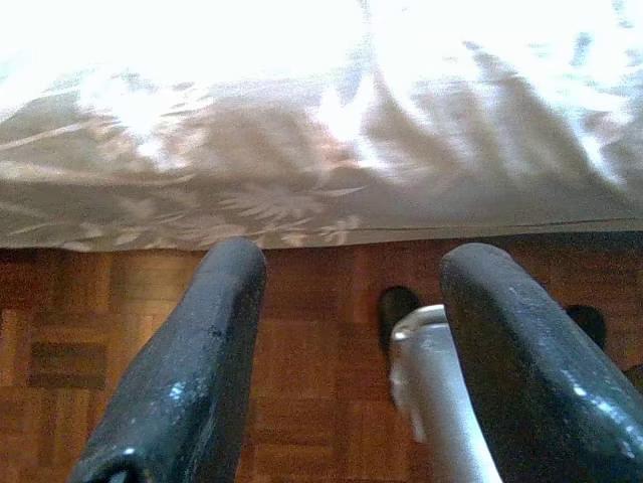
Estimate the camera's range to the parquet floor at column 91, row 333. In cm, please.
Approx. 72.8 cm.

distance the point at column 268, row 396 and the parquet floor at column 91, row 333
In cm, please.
Approx. 34.2 cm.

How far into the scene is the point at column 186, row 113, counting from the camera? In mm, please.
Approx. 281 mm.

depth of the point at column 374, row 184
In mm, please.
Approx. 297 mm.

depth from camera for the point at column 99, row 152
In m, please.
Approx. 0.296 m.

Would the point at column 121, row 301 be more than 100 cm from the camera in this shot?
No.

